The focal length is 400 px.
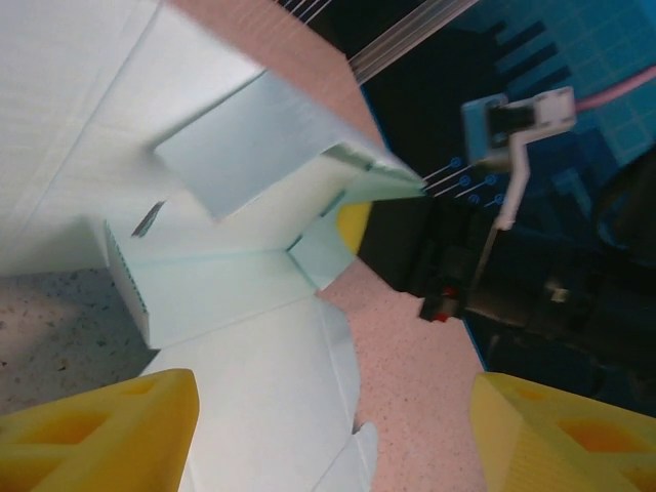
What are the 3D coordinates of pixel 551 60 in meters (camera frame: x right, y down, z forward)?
(0.353, -0.291, 0.622)

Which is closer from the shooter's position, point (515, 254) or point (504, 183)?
point (515, 254)

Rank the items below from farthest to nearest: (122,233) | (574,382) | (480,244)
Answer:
(574,382) > (480,244) > (122,233)

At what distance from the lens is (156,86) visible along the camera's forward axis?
0.107 m

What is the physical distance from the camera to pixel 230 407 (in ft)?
0.611

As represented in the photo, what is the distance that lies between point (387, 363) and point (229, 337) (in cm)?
23.9

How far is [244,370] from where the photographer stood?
0.663 ft

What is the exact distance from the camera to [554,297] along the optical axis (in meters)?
0.203

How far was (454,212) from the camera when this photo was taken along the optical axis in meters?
0.226

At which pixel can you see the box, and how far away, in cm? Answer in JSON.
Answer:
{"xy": [237, 308], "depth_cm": 21.4}

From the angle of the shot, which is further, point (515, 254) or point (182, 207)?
point (515, 254)

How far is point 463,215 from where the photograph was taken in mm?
224

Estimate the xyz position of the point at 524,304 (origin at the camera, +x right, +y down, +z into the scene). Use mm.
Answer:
(103, 31, 209)

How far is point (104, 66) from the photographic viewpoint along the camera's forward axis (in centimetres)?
9.4

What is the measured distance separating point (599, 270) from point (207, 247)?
0.659 ft

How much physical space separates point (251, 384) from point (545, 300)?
15.8 cm

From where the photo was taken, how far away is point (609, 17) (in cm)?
58.4

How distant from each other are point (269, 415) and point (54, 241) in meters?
0.135
